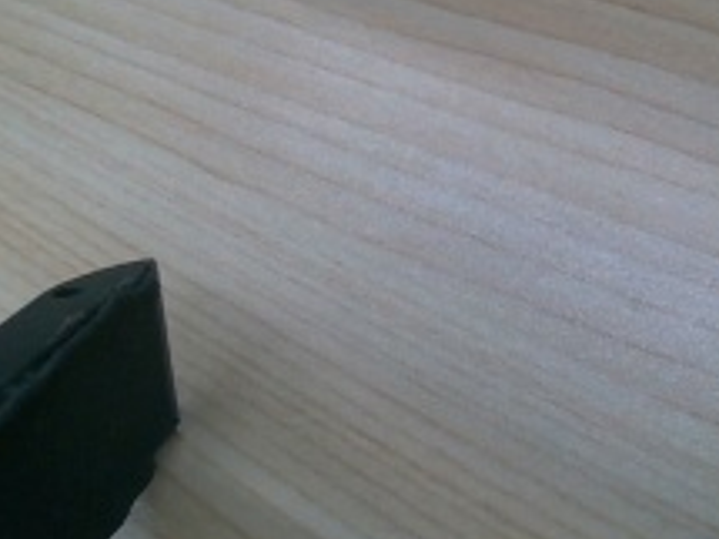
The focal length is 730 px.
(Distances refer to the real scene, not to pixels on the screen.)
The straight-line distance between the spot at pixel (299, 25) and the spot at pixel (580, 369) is eight centimetres.
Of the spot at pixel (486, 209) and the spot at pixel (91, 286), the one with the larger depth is the spot at pixel (486, 209).
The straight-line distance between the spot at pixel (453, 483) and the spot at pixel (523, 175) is five centimetres.
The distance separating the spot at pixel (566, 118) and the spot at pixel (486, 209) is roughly two centimetres.
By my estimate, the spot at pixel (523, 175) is eleven centimetres from the camera.
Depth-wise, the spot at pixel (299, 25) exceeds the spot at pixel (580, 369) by three centimetres.
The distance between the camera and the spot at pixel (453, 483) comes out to nine centimetres.
